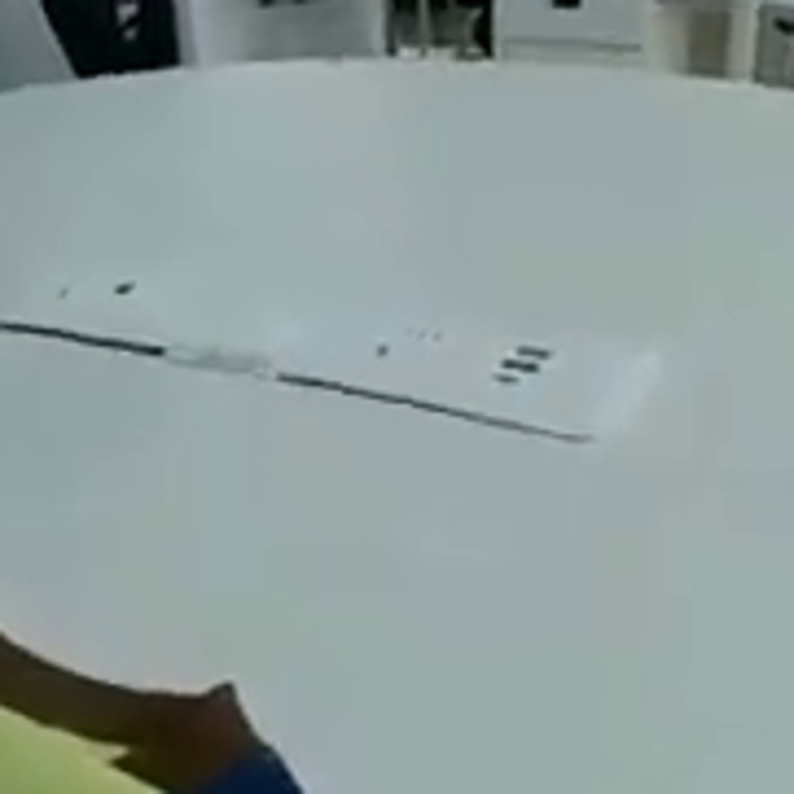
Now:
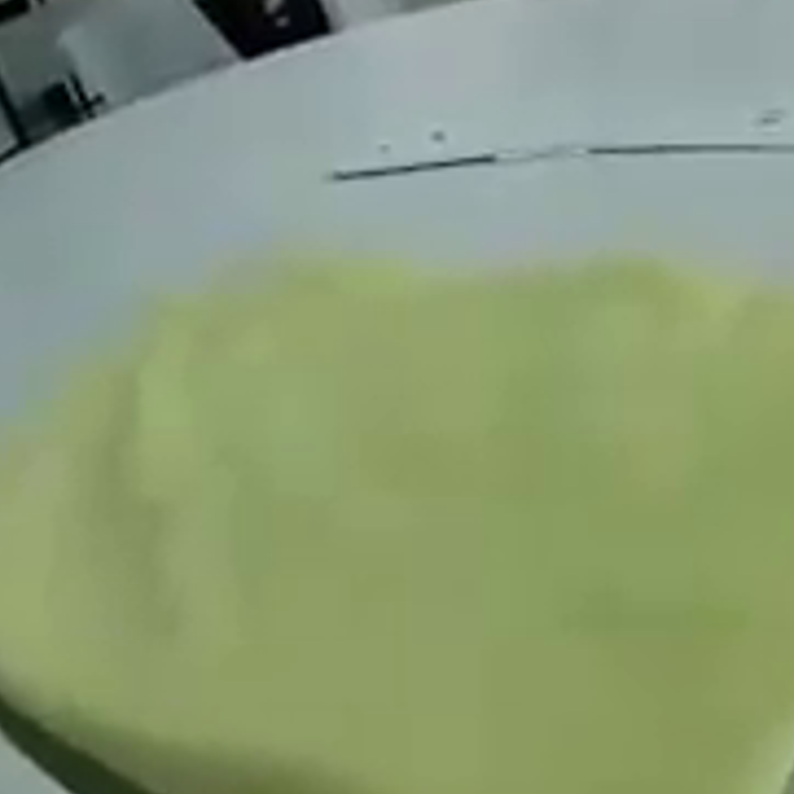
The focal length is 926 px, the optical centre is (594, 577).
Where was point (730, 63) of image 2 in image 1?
[510, 232]
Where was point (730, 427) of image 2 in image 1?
out of view
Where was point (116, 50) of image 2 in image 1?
out of view
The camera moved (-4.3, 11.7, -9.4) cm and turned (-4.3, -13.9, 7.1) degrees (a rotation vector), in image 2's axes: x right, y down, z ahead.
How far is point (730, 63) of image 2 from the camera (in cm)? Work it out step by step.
Same point in image 1: (510, 232)
Lens distortion: too large to triangulate
Depth ≈ 48.5 cm
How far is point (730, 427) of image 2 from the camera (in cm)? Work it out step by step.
Same point in image 1: out of view, so can't triangulate
Depth ≈ 21.5 cm
